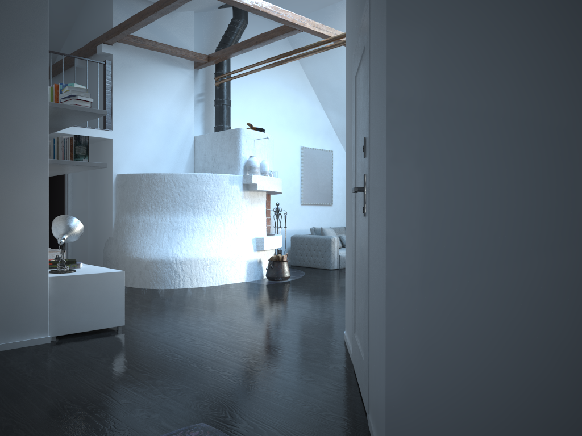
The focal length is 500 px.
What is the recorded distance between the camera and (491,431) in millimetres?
1579

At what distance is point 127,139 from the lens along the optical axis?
7577mm

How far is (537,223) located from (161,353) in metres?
2.84

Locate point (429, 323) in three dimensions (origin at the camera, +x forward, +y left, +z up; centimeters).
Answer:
(174, -48, -37)

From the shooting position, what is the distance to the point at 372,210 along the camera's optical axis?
229 cm

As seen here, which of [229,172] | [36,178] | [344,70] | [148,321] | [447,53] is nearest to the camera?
[447,53]

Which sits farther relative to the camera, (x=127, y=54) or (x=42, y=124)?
(x=127, y=54)

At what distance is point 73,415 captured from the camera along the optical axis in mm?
2485

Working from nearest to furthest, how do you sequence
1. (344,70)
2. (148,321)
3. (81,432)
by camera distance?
1. (81,432)
2. (148,321)
3. (344,70)

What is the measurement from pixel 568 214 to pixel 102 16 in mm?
7871

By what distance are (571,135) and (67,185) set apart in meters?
7.73

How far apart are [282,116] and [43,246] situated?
6786mm

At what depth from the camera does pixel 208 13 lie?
8.80 m

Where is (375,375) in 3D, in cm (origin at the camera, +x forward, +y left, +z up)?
(215, -36, -67)

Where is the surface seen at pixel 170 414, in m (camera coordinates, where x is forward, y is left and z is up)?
(2.49, 0.60, -0.97)

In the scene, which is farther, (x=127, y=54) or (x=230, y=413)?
(x=127, y=54)

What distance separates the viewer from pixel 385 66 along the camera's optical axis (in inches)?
74.1

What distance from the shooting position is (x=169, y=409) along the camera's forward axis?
2.56 m

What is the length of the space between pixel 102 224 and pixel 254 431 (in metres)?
6.08

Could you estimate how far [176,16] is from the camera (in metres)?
8.16

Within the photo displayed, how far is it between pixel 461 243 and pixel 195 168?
7.11 m

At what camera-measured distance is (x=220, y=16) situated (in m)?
8.98

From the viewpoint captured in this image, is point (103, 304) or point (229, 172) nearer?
point (103, 304)
